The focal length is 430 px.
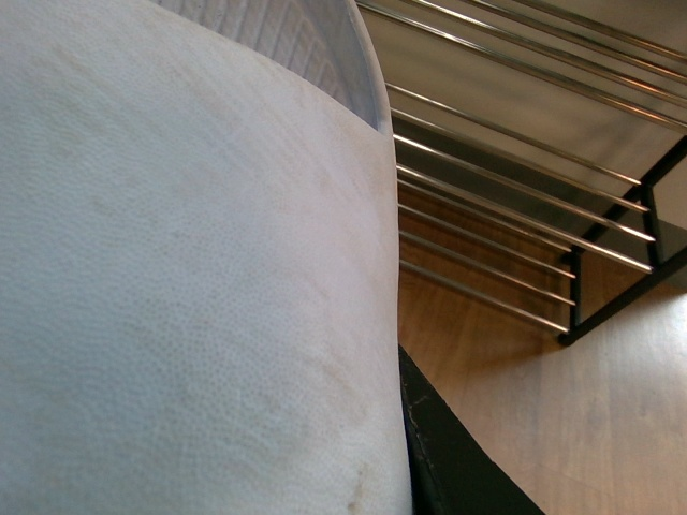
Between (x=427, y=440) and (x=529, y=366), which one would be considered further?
(x=529, y=366)

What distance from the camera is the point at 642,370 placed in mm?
622

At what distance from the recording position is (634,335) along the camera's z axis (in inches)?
25.80

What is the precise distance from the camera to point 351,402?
0.211 ft

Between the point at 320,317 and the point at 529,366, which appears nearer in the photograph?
the point at 320,317

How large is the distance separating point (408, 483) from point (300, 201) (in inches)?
1.80

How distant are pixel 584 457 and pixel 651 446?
4.12 inches

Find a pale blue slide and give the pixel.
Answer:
(193, 267)

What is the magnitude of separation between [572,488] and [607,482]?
0.163 ft

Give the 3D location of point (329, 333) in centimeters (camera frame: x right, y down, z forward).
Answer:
(-0.2, 1.0, 6.3)

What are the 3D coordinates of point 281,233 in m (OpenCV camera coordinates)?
(-0.009, -0.004, 0.062)

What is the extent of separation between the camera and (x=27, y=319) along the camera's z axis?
56 millimetres

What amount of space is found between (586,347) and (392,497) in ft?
2.210

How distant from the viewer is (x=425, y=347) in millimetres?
585

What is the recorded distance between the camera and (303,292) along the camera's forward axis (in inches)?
2.42

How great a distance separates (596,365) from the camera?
61.3 cm

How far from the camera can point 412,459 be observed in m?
0.063
